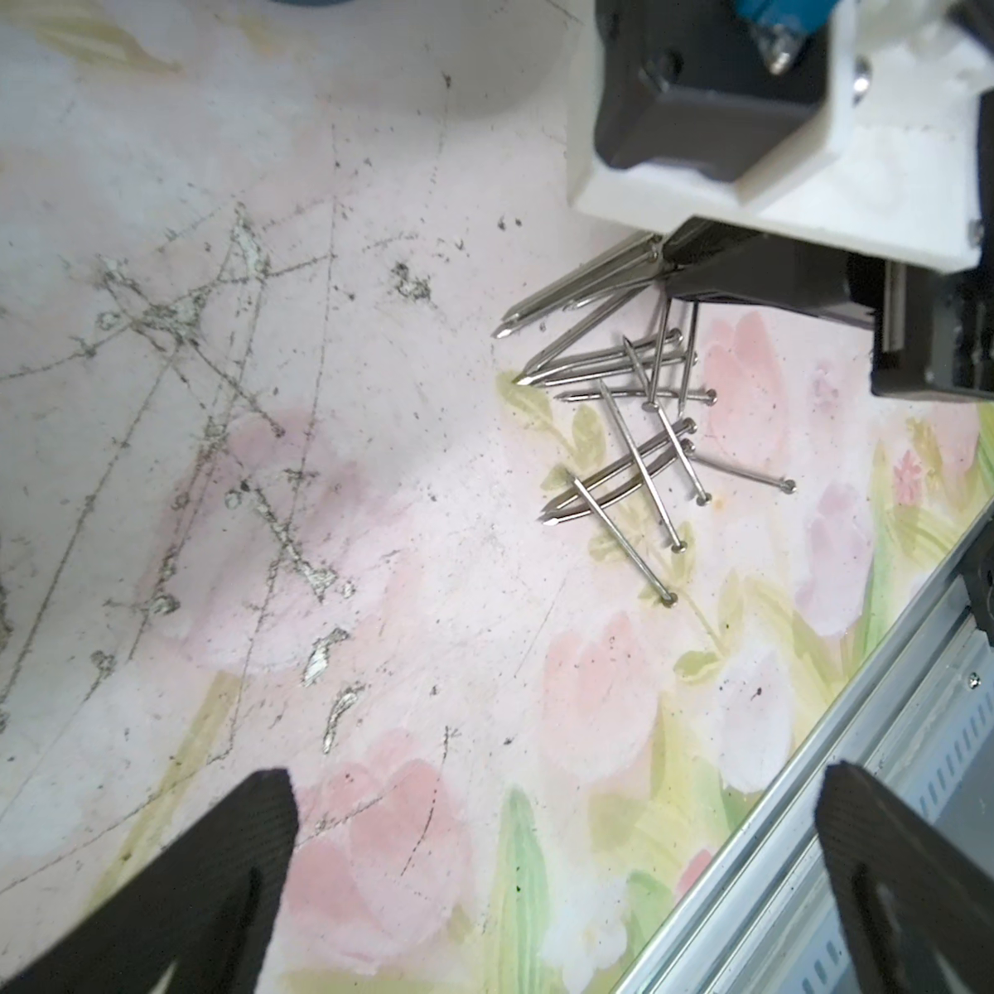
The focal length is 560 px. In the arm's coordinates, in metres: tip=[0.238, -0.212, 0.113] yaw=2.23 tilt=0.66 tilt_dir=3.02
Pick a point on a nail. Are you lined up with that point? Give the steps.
Nail: pixel (668, 598)
Where the gripper would land if lowered vertically: (410, 643)
Offset right in the image ≈ 0.106 m
Offset up in the image ≈ 0.004 m
Image right, in the arm's axes = (cos(yaw), sin(yaw)) = (cos(2.23), sin(2.23)) = (-0.612, 0.790)
Image up, in the arm's axes = (-sin(yaw), cos(yaw)) = (-0.790, -0.612)
Move = offset right × image right + offset up × image up = 0.106 × (-0.612, 0.790) + 0.004 × (-0.790, -0.612) = (-0.068, 0.081) m
Target = tip + move = (0.238, -0.212) + (-0.068, 0.081) = (0.170, -0.131) m
Length of the move = √((-0.068)² + 0.081²) = 0.106 m
Lined up (within 0.02 m)? 0.106 ≥ 0.02, so no
